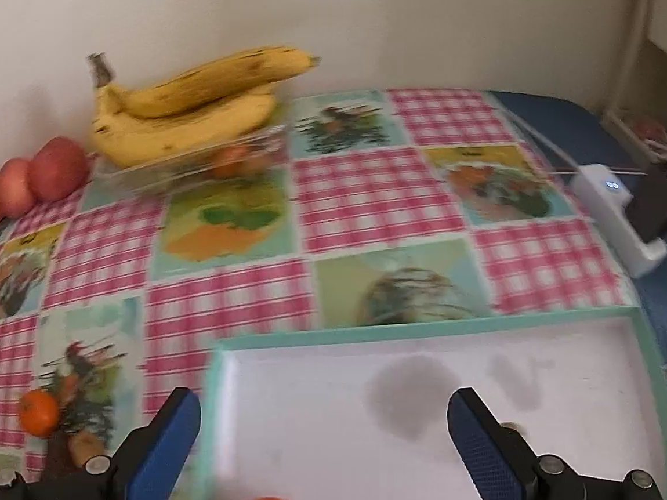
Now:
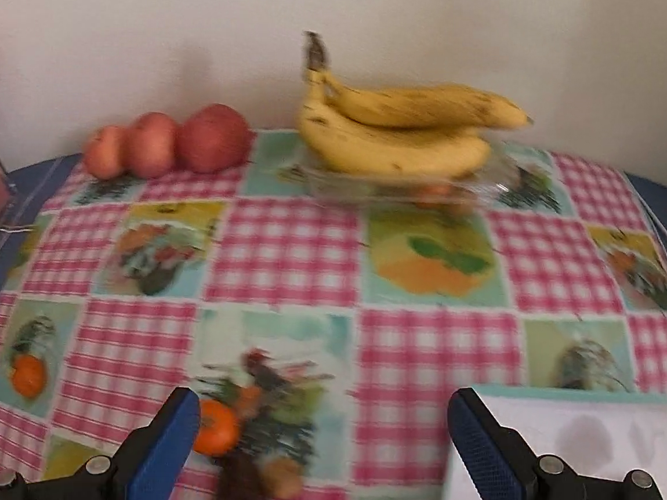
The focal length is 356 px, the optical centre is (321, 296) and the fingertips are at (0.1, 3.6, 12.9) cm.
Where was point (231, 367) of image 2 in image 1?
[59, 361]
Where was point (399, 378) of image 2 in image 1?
[180, 345]
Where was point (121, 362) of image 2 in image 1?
out of view
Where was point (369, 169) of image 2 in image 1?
[145, 158]
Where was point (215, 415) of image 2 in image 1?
[36, 402]
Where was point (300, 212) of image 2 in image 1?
[118, 214]
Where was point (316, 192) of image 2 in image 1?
[133, 192]
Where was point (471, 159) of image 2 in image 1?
[249, 116]
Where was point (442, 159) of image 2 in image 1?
[215, 126]
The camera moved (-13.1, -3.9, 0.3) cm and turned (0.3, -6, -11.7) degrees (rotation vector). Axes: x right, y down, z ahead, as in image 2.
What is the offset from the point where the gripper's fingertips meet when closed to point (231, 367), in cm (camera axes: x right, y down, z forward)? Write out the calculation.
In image 1: (59, 361)
Lens distortion: too large to triangulate
Depth ≈ 24.8 cm
Right of the camera ≈ -6.5 cm
Down from the camera ≈ 5.1 cm
Offset = (right, down, depth) − fingertips = (-6.5, 5.1, 24.8) − (0.1, 3.6, 12.9) = (-6.6, 1.5, 11.9) cm
Is that point where the fingertips would close? no
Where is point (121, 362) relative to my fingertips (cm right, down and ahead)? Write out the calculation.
In image 1: out of view, so can't triangulate
Depth ≈ 25.3 cm
Right of the camera ≈ -16.2 cm
Down from the camera ≈ 5.4 cm
Offset = (right, down, depth) − fingertips = (-16.2, 5.4, 25.3) − (0.1, 3.6, 12.9) = (-16.3, 1.8, 12.4) cm
Is that point where the fingertips would close? no
